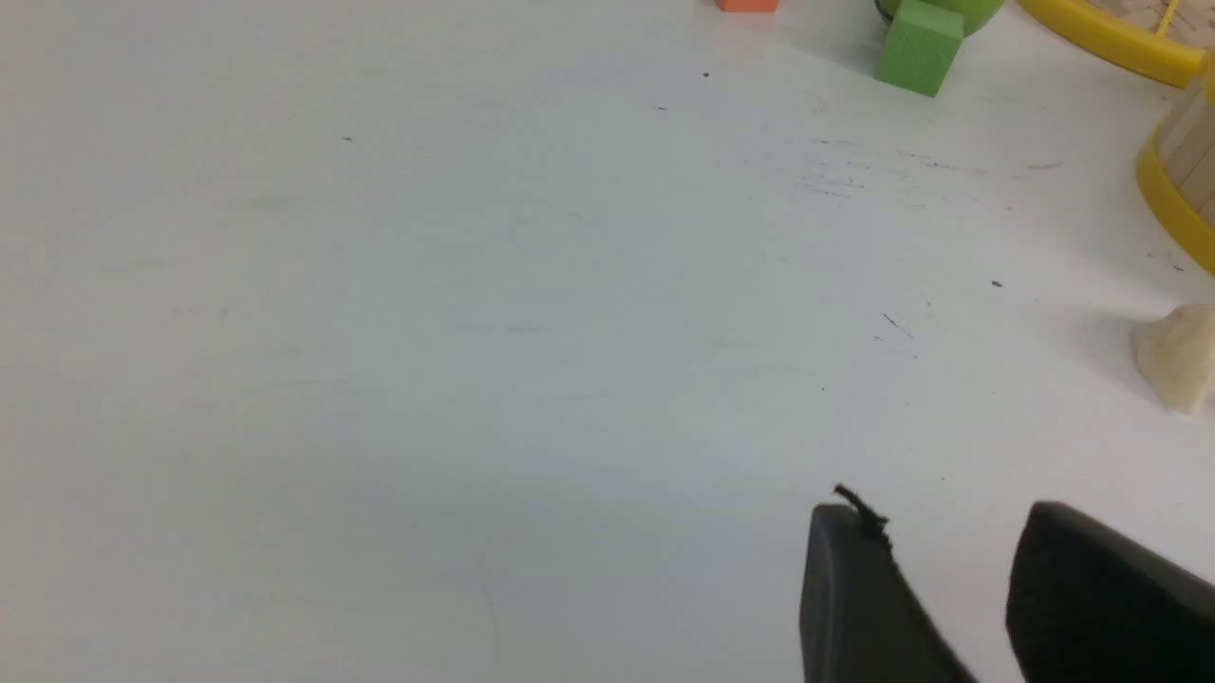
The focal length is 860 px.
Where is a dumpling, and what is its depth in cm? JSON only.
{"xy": [1177, 355], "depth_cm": 31.6}
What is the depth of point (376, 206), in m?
0.313
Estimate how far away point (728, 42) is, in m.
0.464
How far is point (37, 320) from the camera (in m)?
0.249
